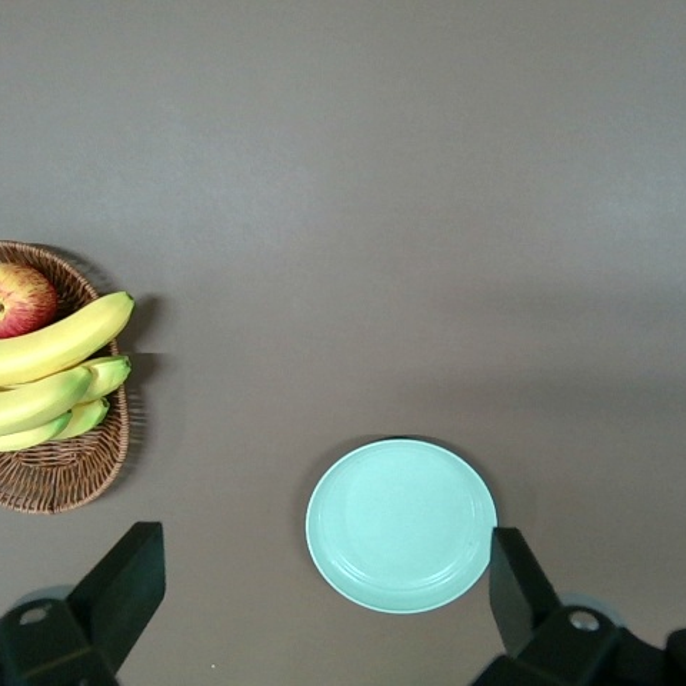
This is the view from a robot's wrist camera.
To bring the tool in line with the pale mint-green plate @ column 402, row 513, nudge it right.
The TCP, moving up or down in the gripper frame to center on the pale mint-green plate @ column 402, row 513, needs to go 15.2 cm down.
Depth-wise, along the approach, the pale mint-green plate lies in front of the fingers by 41.9 cm.
